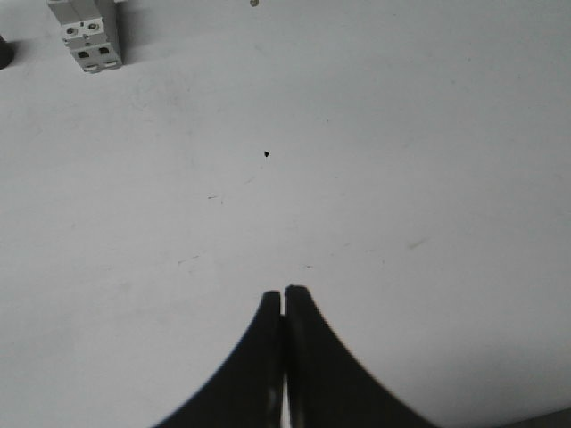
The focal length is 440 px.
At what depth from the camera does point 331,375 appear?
0.074 metres

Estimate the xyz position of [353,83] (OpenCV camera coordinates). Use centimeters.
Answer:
(6.3, -10.6, 38.8)

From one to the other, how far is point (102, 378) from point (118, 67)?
26.3 cm

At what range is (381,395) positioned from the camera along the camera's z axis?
0.068 m

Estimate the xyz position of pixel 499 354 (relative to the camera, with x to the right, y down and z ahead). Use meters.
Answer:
(0.145, 0.101, 0.298)

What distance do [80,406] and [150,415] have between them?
0.047 metres

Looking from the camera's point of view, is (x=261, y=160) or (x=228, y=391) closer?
(x=228, y=391)

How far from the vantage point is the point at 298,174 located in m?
0.354

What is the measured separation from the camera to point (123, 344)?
307 mm

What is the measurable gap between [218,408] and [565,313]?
320 mm

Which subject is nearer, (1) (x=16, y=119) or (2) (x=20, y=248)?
(2) (x=20, y=248)

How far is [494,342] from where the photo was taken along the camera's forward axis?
301 mm

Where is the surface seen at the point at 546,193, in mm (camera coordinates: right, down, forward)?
(204, -8, 342)

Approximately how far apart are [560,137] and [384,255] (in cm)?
18.0

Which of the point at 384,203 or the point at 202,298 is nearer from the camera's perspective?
the point at 202,298

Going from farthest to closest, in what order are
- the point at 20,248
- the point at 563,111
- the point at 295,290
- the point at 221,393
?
the point at 563,111 → the point at 20,248 → the point at 295,290 → the point at 221,393

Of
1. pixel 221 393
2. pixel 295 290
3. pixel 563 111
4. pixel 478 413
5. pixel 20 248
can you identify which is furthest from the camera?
pixel 563 111

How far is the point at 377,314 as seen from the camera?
31.0 centimetres

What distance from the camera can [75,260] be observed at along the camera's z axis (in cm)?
33.2

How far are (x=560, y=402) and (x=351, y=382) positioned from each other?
0.950 feet

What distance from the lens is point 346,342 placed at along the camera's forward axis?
11.93 inches

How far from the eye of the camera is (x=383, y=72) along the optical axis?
39.2 centimetres

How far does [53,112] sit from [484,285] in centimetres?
37.5
